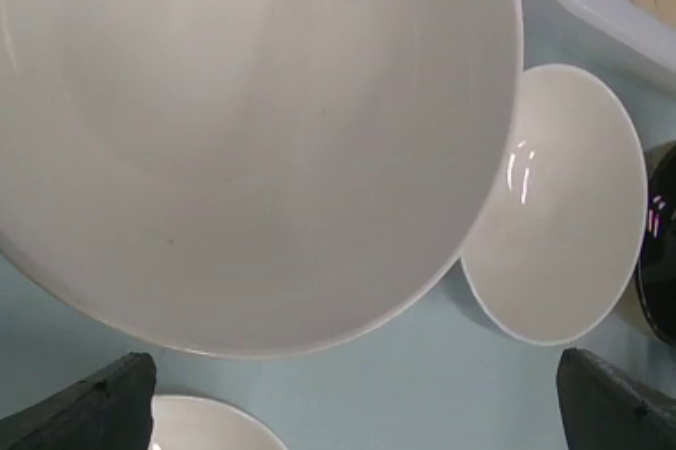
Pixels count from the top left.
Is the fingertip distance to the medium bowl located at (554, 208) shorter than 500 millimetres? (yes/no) yes
